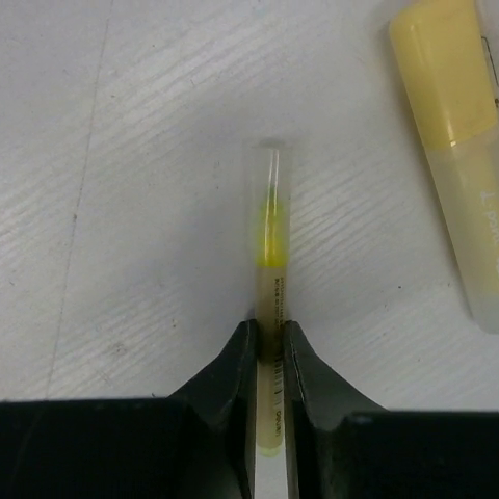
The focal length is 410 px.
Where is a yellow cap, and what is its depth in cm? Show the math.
Pixel: (435, 35)
Opposite edges: (405, 82), (484, 62)
Span in the image = √((484 − 405)² + (82 − 62)²) = 81 px
Actual span ≈ 2.3 cm
Depth = focal length × actual span / span in the image = 410 × 2.3 / 81 = 11.6 cm
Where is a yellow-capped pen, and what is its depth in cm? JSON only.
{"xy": [272, 161], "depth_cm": 13.5}
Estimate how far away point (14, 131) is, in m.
0.122
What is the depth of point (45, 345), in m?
0.144
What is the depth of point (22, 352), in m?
0.143
